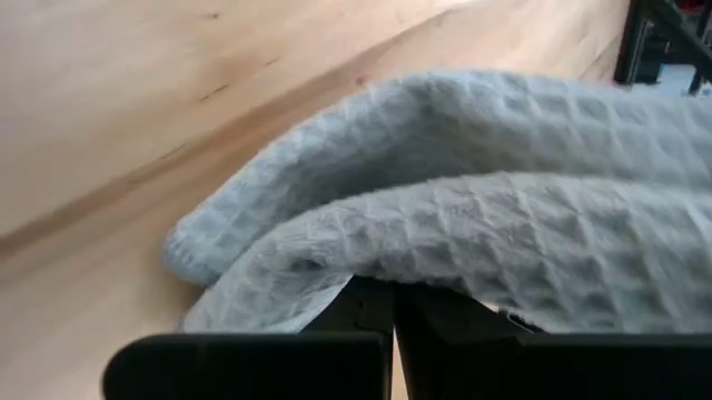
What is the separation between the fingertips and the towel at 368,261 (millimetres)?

29

